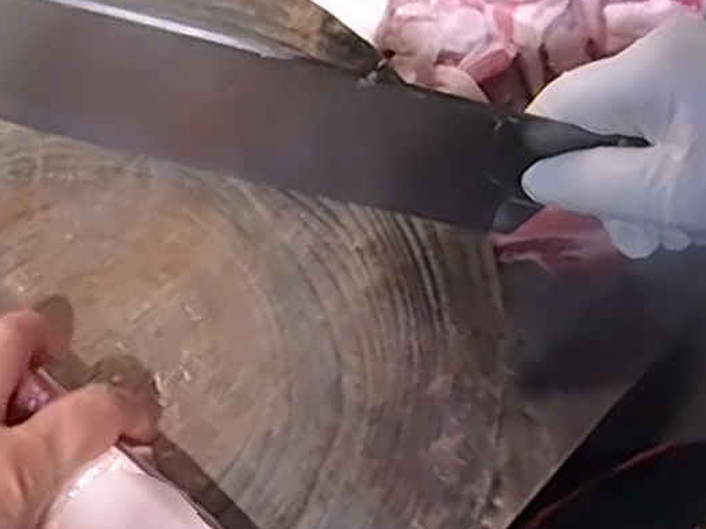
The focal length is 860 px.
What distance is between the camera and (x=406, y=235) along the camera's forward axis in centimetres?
39.3

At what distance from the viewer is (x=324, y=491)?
1.172ft

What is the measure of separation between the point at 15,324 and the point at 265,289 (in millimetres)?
110

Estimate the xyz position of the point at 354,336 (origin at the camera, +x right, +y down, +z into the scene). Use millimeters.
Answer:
(1, 30, 379)

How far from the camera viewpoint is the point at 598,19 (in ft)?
1.711

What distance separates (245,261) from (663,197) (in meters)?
0.186

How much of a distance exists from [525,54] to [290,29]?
17.9 cm

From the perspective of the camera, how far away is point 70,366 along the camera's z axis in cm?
37.1

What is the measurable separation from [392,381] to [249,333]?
2.54 inches

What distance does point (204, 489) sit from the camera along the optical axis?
14.08 inches

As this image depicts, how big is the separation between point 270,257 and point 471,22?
0.235 m

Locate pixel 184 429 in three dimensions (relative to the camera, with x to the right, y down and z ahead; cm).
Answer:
(-6.9, 6.7, 36.4)

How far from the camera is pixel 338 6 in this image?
51.9 cm

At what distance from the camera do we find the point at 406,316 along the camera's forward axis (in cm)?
38.2

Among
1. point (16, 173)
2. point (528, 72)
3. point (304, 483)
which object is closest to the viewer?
point (304, 483)

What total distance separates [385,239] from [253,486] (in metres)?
0.119

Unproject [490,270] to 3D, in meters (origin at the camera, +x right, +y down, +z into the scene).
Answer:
(0.062, 0.002, 0.390)

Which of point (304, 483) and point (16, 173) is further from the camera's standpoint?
point (16, 173)

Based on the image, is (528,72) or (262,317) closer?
(262,317)

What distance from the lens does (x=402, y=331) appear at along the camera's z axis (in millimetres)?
380

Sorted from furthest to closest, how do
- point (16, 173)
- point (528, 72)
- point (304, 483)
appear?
point (528, 72), point (16, 173), point (304, 483)

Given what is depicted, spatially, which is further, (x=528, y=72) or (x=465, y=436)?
(x=528, y=72)

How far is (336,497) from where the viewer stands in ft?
1.170
